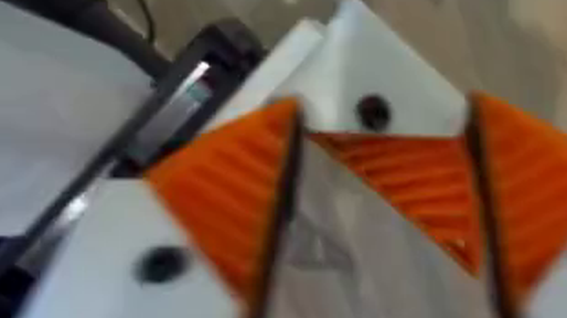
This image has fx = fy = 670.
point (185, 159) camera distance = 0.161 metres
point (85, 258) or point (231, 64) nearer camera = point (85, 258)
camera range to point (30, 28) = 0.157 metres
